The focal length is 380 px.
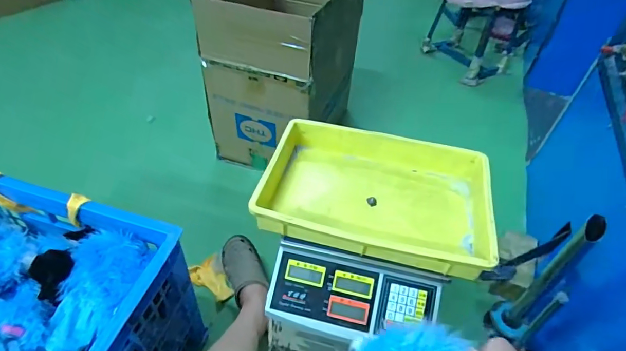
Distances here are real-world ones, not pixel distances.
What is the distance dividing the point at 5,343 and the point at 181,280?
11.16 inches

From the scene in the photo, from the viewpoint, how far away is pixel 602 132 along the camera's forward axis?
1.152 meters

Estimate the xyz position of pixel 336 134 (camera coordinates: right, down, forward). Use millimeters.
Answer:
(44, -77, 720)

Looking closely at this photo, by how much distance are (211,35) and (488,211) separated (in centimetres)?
89.0

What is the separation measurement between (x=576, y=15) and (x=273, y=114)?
4.881 feet

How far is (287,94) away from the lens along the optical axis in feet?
3.663

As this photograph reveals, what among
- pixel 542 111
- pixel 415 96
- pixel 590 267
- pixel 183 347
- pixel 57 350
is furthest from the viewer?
pixel 415 96

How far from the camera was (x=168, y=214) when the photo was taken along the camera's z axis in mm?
1765

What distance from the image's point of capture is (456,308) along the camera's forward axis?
107.6cm

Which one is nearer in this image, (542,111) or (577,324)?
(577,324)

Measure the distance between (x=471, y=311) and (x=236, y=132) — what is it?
914 millimetres

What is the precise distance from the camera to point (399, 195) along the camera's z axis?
0.660 m

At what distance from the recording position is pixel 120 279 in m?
0.617

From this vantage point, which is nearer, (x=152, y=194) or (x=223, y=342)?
(x=223, y=342)

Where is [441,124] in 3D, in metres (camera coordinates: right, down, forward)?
(0.754, -0.297, 2.246)

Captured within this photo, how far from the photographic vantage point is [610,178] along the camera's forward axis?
109.8cm

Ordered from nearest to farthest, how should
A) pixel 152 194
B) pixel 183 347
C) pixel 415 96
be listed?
pixel 183 347, pixel 152 194, pixel 415 96

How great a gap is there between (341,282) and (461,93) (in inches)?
71.41

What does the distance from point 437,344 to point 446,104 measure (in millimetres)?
2022

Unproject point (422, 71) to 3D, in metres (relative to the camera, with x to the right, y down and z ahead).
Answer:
(0.624, -0.592, 2.174)

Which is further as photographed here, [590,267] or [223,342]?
[590,267]

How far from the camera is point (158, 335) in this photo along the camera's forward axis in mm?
727

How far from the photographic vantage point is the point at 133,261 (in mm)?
654
